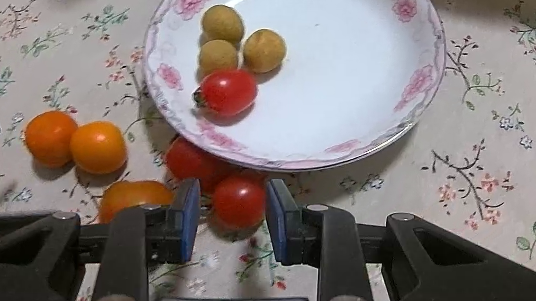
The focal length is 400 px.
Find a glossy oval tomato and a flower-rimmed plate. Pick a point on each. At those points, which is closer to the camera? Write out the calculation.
Glossy oval tomato: at (226, 93), depth ≈ 21.4 cm
Flower-rimmed plate: at (364, 65), depth ≈ 23.7 cm
Compare the depths: 21.4 < 23.7
Answer: glossy oval tomato
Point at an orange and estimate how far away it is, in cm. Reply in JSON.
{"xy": [49, 131], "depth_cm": 22.1}
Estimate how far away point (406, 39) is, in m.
0.231
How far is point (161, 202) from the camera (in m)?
0.182
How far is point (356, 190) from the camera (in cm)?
20.1
